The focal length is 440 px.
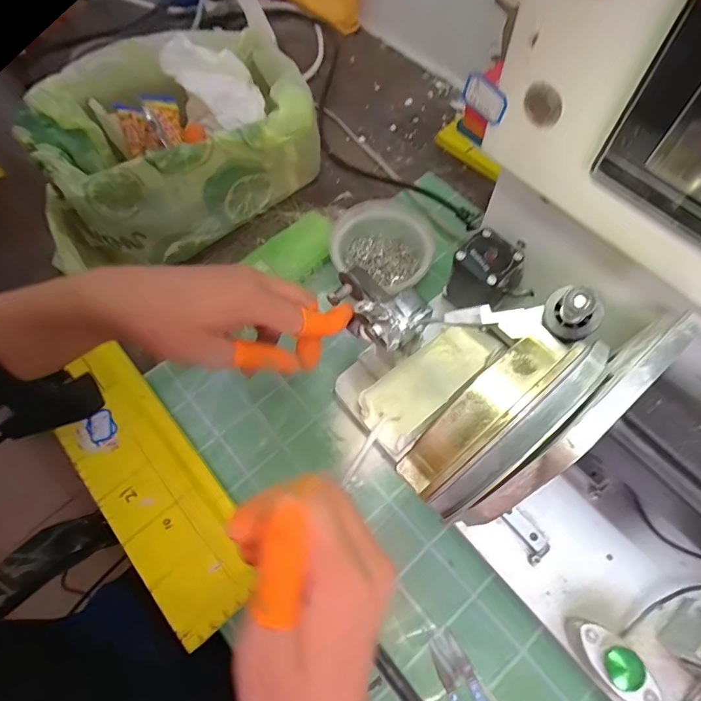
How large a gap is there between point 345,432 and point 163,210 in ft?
0.890

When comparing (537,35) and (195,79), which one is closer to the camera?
(537,35)

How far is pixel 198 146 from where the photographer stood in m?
0.403

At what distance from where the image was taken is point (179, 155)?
0.394 m

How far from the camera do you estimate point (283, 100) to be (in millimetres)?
424

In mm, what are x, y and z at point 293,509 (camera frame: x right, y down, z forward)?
(-26, 73, 200)

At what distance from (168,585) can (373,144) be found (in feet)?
1.659

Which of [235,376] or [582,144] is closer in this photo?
[582,144]

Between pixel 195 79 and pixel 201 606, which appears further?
pixel 195 79

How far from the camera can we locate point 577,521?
34.2 cm

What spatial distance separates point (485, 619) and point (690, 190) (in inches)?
12.25

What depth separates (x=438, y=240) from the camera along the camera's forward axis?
486 millimetres

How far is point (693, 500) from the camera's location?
0.259 m

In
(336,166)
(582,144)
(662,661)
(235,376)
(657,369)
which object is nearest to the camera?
(657,369)

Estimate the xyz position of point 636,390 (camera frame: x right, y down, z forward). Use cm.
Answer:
(12.2, 1.7, 18.7)

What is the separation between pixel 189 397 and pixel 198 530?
12.5cm

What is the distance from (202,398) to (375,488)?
181 mm

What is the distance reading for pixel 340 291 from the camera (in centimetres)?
30.5

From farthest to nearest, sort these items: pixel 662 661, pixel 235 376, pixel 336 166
pixel 336 166 → pixel 235 376 → pixel 662 661

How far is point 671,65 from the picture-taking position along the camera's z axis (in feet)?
0.533

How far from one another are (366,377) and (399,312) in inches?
4.04

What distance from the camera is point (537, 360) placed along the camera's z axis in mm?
218

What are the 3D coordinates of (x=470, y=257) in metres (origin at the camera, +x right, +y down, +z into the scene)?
(0.091, -0.071, 0.335)
